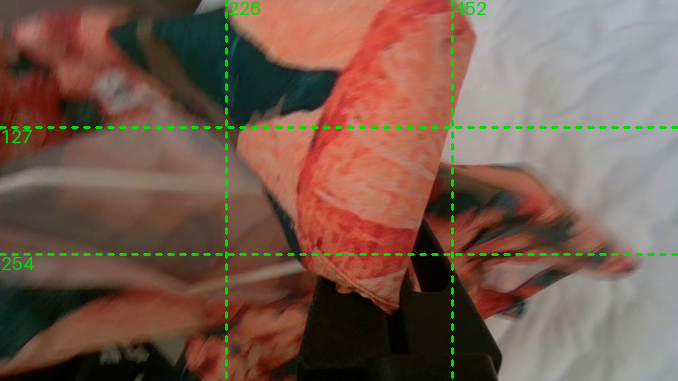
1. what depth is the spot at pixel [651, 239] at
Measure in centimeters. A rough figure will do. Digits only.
34
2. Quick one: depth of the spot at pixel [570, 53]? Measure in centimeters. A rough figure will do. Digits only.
38
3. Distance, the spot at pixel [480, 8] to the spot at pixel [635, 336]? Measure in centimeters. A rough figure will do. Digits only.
39
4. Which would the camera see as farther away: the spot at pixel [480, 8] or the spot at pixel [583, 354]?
spot at pixel [480, 8]
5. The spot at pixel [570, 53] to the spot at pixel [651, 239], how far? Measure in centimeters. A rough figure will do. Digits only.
21
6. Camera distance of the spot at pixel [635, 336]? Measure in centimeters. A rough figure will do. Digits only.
34
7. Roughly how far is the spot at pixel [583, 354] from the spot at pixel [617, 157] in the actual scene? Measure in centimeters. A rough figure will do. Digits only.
20
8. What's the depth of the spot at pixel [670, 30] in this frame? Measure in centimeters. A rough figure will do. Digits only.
34
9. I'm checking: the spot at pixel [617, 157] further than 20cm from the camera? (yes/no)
yes
